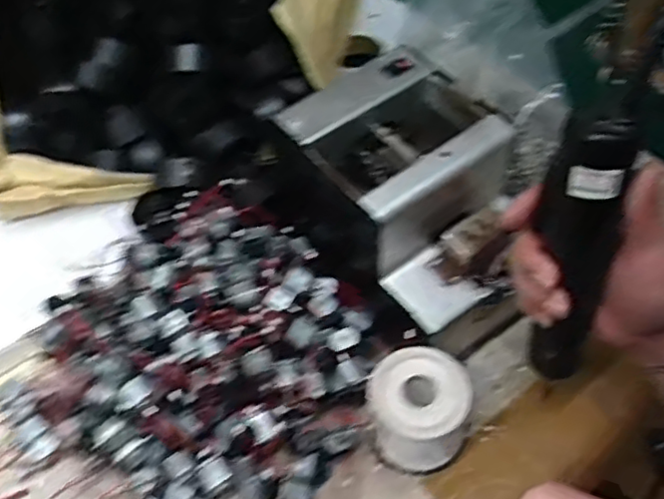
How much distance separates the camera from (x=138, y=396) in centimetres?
44.3

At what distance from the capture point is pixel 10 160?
548 millimetres

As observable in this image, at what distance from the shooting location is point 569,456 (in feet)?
1.472

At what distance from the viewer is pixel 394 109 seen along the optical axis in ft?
1.597

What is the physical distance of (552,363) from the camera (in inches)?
16.78

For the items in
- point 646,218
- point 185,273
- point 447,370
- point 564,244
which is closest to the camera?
point 646,218

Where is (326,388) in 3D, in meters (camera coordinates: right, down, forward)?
(-0.004, 0.099, 0.472)

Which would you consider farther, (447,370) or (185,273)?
(185,273)

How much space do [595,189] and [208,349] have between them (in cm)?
26.7

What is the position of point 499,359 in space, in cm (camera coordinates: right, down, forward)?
(12.6, 8.3, 50.0)

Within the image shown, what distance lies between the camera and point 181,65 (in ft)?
1.841

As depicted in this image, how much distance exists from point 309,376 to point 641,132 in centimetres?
36.9

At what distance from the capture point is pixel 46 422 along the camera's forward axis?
1.619 feet

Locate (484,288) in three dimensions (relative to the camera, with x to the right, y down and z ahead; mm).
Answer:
(104, 27, 457)

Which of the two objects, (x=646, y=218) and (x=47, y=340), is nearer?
(x=646, y=218)

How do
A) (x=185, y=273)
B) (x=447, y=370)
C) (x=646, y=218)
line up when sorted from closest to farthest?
1. (x=646, y=218)
2. (x=447, y=370)
3. (x=185, y=273)

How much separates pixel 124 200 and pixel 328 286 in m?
0.201

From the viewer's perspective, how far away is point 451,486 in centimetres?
44.7

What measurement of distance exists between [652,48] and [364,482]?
503 millimetres

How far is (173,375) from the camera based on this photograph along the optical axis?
0.466m

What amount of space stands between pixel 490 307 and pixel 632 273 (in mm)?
124

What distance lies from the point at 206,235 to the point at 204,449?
0.536 feet

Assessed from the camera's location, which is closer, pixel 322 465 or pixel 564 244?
pixel 564 244
